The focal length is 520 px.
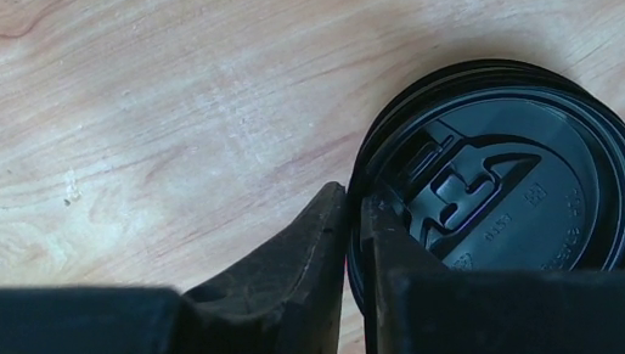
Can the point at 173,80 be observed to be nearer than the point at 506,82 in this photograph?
No

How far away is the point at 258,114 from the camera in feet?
0.64

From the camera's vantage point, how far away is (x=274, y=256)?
0.09m

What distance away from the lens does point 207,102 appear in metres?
0.19

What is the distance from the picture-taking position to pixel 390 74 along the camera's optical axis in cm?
18.0

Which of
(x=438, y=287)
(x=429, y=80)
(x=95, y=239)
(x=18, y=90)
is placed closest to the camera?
(x=438, y=287)

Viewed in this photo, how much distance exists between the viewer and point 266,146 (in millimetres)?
198

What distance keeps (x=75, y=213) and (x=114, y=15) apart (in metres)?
0.08

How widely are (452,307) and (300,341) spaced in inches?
1.60

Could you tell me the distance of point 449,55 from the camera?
0.572ft

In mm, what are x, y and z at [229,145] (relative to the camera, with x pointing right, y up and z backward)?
(-30, 12, -200)

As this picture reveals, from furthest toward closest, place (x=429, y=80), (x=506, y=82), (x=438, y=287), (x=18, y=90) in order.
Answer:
(x=18, y=90) → (x=429, y=80) → (x=506, y=82) → (x=438, y=287)

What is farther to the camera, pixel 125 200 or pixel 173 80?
pixel 125 200

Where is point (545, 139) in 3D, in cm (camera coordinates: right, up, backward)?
(7.2, 1.2, -15.4)

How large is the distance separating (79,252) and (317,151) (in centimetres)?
11.1

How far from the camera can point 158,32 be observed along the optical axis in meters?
0.19

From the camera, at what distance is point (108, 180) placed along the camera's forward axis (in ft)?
0.70

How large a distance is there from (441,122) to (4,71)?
0.16m

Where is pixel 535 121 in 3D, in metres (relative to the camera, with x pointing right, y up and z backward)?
(0.069, 0.017, -0.153)

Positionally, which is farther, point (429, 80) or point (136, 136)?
point (136, 136)

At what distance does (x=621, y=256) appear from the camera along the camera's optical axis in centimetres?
16.0

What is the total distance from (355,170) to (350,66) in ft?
0.15

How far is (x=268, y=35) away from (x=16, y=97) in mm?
99
